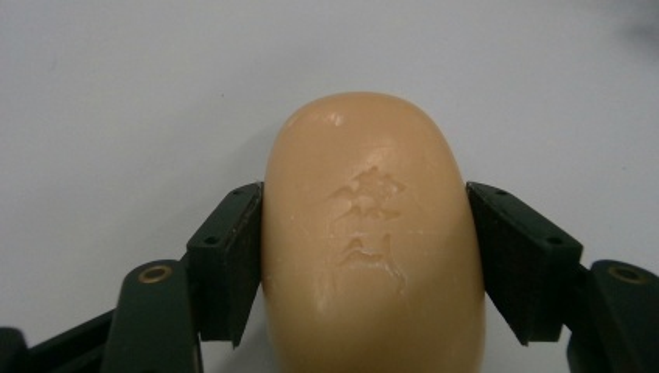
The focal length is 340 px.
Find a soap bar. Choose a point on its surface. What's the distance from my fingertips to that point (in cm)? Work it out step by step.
Where the fingertips would meet: pixel (360, 205), depth: about 11.2 cm
Soap bar: pixel (373, 292), depth: about 7.1 cm
Ahead = object depth - fingertip depth = 7.1 - 11.2 = -4.1 cm
Right of the fingertips: about -0.1 cm
Down from the fingertips: about 1.6 cm
Straight-line distance = sqrt(ahead^2 + right^2 + down^2) = sqrt((-4.1)^2 + (-0.1)^2 + 1.6^2) = 4.4 cm
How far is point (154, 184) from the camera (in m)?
0.130
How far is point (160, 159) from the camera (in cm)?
13.4
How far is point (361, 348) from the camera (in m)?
0.069
